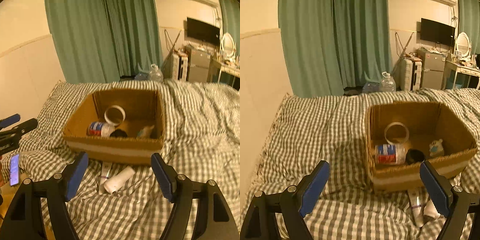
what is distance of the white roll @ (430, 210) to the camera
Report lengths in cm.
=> 21.9
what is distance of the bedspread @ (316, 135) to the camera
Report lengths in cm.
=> 51.8
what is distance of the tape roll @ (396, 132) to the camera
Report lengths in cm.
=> 46.1
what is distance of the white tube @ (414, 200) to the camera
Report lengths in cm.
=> 28.0
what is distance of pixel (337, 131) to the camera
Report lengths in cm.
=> 52.0
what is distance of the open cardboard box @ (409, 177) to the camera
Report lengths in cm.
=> 23.5
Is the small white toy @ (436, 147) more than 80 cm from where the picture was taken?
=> No
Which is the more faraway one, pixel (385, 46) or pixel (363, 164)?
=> pixel (385, 46)
